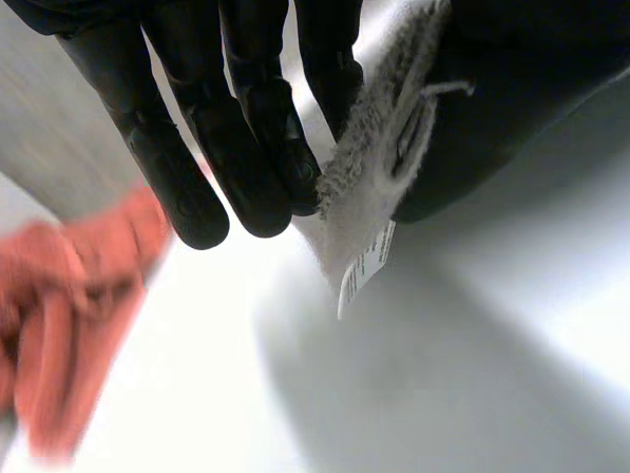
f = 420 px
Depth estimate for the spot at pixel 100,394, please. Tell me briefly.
About 0.272 m from the camera.
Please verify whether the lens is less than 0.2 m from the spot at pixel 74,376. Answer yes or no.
No
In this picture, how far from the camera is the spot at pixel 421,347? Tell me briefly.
0.163 m.
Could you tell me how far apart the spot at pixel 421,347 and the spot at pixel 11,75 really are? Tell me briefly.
Looks like 0.640 m.
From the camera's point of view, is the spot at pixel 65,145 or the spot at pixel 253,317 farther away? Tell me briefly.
The spot at pixel 65,145 is further.
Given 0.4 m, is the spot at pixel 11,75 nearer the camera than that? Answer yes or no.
No
